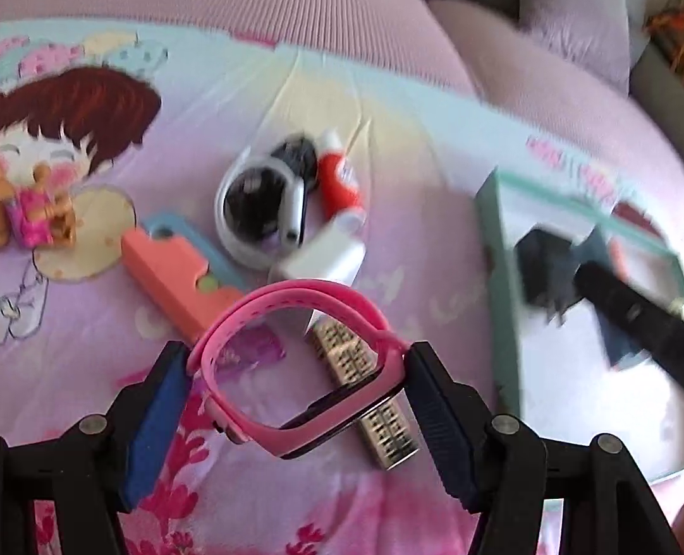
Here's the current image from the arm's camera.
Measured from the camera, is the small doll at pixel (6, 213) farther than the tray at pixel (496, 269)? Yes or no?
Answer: No.
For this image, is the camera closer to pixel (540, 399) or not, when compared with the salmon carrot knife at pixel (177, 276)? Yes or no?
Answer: No.
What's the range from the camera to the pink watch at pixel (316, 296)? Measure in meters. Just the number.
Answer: 0.119
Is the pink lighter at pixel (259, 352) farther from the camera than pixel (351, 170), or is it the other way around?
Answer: pixel (351, 170)
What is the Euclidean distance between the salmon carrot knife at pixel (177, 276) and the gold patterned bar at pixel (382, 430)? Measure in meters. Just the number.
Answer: 0.121
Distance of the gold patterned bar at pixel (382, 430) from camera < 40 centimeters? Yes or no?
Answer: Yes.
